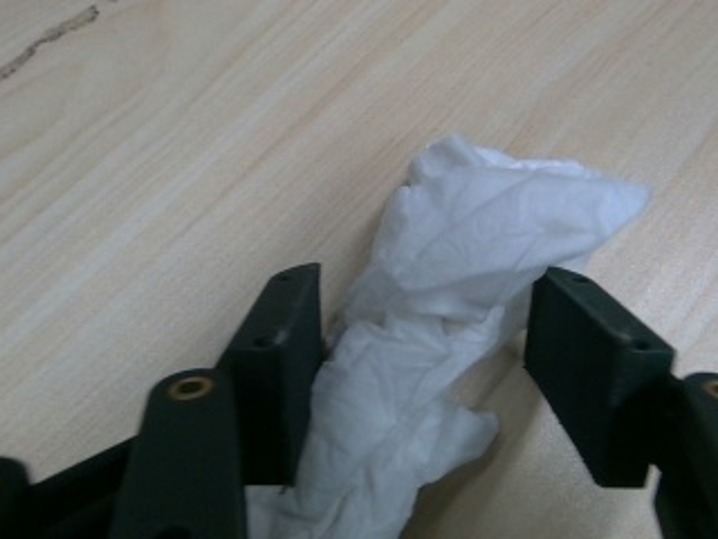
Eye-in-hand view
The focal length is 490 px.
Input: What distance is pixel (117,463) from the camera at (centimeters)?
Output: It's about 6.4 cm away.
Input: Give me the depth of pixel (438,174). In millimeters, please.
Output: Pixel (438,174) sits about 92 mm away.
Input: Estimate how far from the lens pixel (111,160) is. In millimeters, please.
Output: Depth: 130 mm.
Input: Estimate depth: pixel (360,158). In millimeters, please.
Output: About 128 mm from the camera.
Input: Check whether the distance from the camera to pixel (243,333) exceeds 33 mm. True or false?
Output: True
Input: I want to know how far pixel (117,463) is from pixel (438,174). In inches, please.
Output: Roughly 2.7 in in a straight line.
